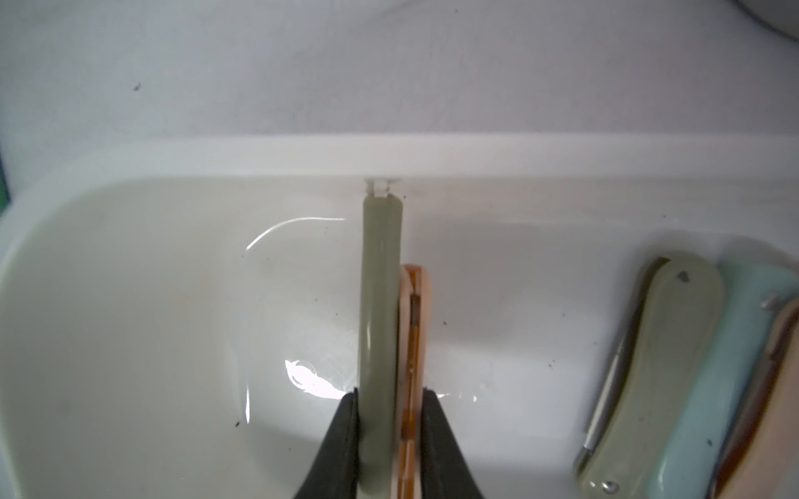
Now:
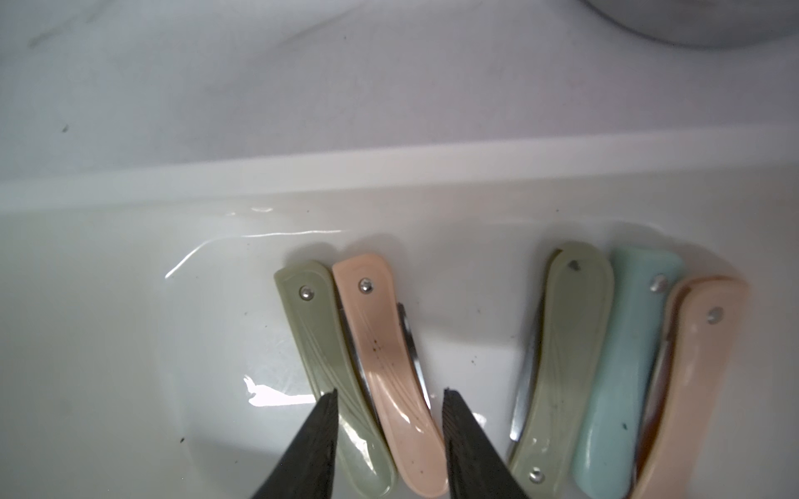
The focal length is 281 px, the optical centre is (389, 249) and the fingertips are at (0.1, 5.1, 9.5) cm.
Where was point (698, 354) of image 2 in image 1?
out of view
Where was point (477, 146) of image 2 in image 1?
[586, 141]
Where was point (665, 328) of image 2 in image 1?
[770, 347]
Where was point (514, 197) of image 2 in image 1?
[620, 200]
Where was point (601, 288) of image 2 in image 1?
[710, 302]
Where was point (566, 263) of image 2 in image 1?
[675, 274]
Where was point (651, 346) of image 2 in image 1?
[751, 363]
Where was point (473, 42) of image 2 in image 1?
[591, 30]
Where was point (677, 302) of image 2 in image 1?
[790, 321]
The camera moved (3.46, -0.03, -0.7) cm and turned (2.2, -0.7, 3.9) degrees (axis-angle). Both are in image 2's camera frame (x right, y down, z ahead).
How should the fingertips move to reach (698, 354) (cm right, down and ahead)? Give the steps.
In image 1: out of view, so can't triangulate
Depth ≈ 9.7 cm
Right of the camera ≈ 10.8 cm
Down from the camera ≈ 3.4 cm
Offset = (right, down, depth) - fingertips = (10.8, 3.4, 9.7) - (0.1, 5.1, 9.5) = (10.7, -1.7, 0.2) cm
Would the fingertips close on that exact spot? no
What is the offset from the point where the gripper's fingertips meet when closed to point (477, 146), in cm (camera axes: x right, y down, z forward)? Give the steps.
In image 1: (586, 141)
Lens distortion: small
Without the rotation = (586, 141) rotated by (-2.2, 0.7, -3.9) degrees = (581, 139)
Parallax in x = 581 - 477 = 104 px
Pixels from centre = 581 - 389 = 192 px
Depth = (focal length × move right - pixels from centre × move ahead) / parallax = (281 × 3.46 - 192 × (-0.7)) / 104 = (972.26 - (-134.4)) / 104 = 1106.66 / 104 = 10.6 cm
Right of the camera ≈ 3.4 cm
Down from the camera ≈ -3.7 cm
Offset = (right, down, depth) - fingertips = (3.4, -3.7, 10.6) - (0.1, 5.1, 9.5) = (3.3, -8.8, 1.1) cm
Would the fingertips close on that exact spot? no
